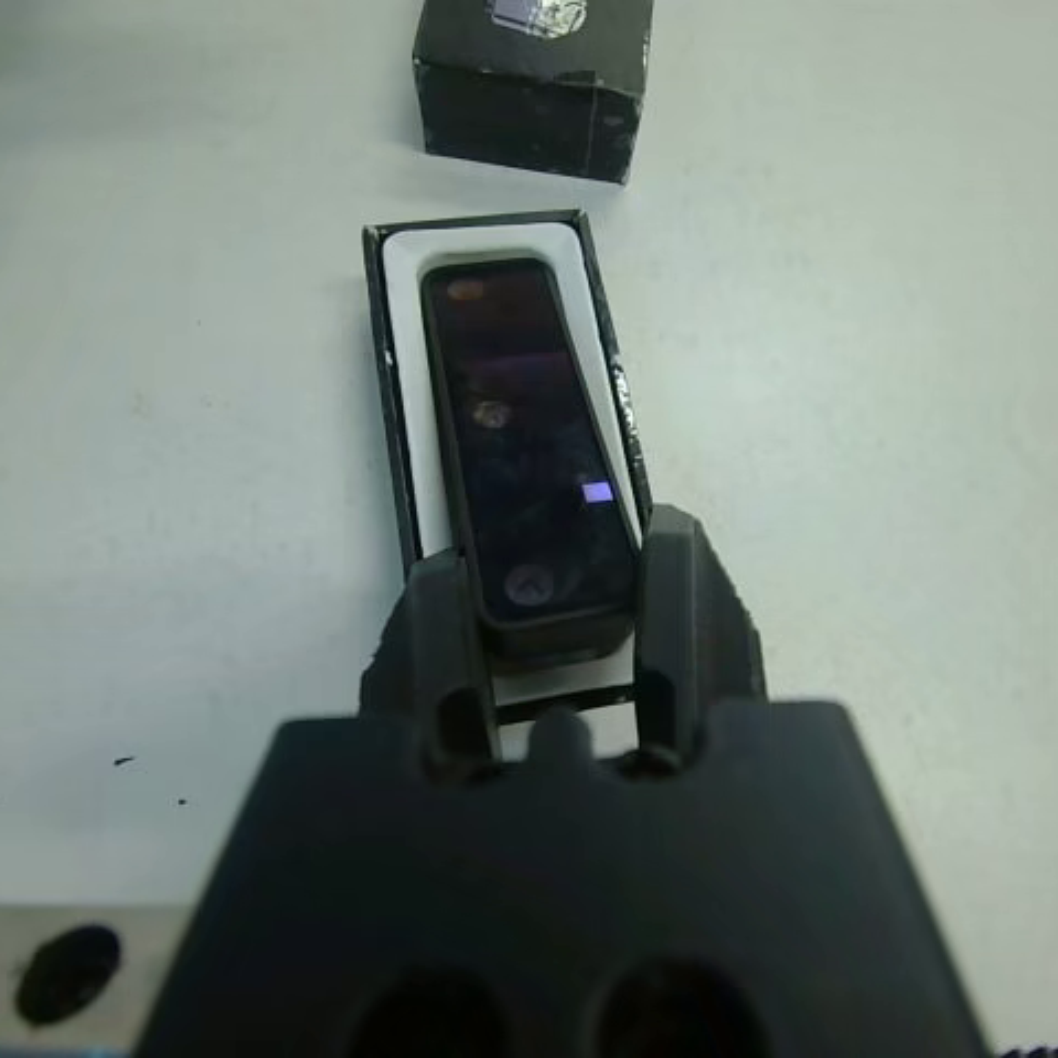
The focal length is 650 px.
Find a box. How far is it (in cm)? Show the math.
Pixel: (525, 82)
Opposite edges: (417, 91), (642, 91)
Size in pixels = 642 − 417 = 225 px
Physical size ≈ 5.3 cm
Distance from the camera = focal length × physical size / size in pixels = 650 × 5.3 / 225 = 15.3 cm
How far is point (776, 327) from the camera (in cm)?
16.5
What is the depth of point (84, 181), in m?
0.158
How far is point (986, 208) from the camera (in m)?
0.181
